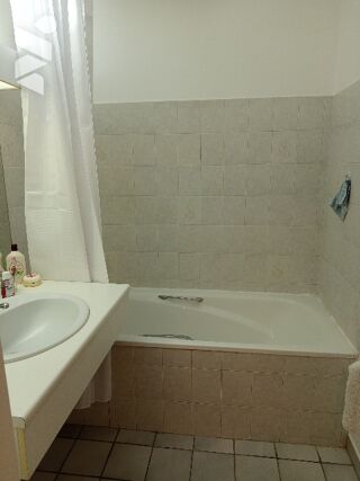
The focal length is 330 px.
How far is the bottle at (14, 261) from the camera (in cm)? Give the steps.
Edge pixels: (14, 243), (17, 284)
Real span ≈ 19.5 cm
Apparent span = √((17 - 14)² + (284 - 243)²) = 41 px
Depth = focal length × real span / apparent span = 330 × 19.5 / 41 = 157.0 cm
